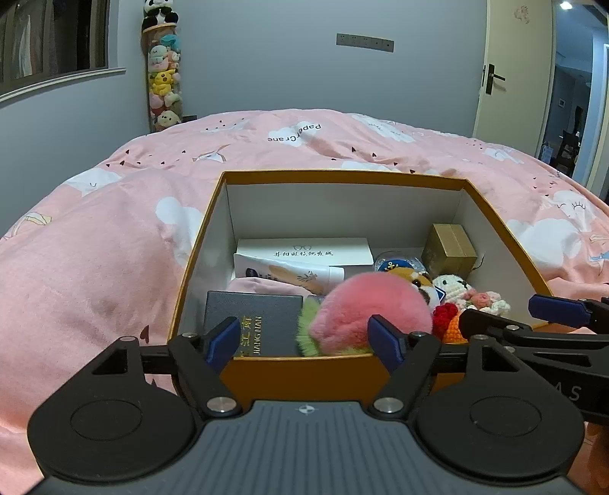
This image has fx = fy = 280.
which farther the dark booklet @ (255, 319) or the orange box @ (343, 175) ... the orange box
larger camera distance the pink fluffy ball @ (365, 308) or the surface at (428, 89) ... the surface at (428, 89)
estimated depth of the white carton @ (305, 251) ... 335mm
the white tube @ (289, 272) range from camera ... 291mm
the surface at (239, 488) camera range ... 36mm
